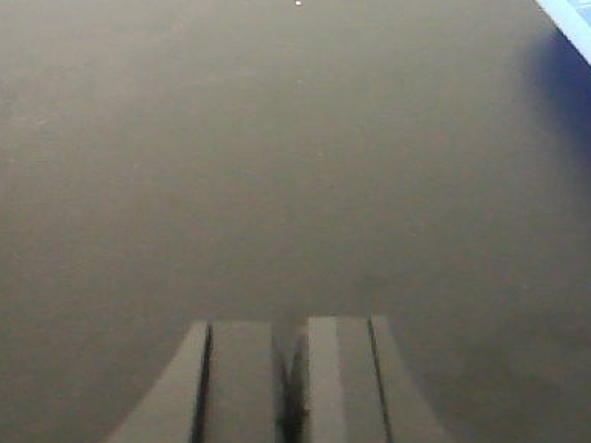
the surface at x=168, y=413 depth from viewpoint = 0.090 meters
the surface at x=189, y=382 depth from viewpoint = 0.097 meters
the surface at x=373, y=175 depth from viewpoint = 0.354 meters
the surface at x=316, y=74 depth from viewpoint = 0.438 meters
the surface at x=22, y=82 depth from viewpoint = 0.474 meters
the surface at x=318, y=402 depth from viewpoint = 0.092 meters
